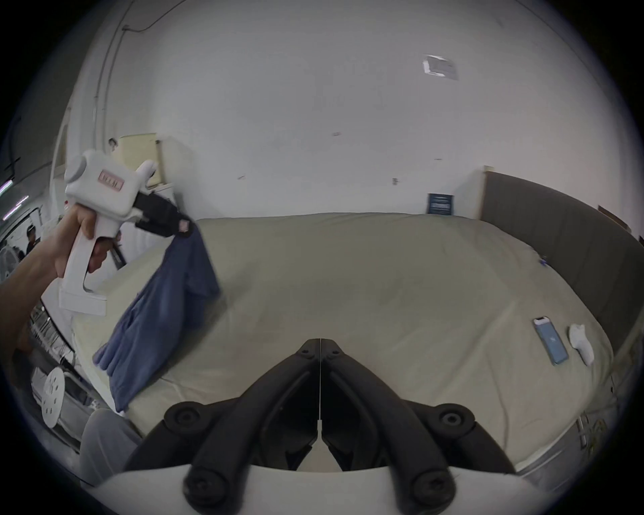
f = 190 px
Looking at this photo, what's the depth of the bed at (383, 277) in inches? 19.2 inches
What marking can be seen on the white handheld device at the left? It has a small reddish rectangular label on its side.
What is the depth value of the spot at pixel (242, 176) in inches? 44.3 inches
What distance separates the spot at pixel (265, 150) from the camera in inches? 40.7 inches
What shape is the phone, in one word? Rectangular
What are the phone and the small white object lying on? They are lying on a bed covered with a beige-green sheet.
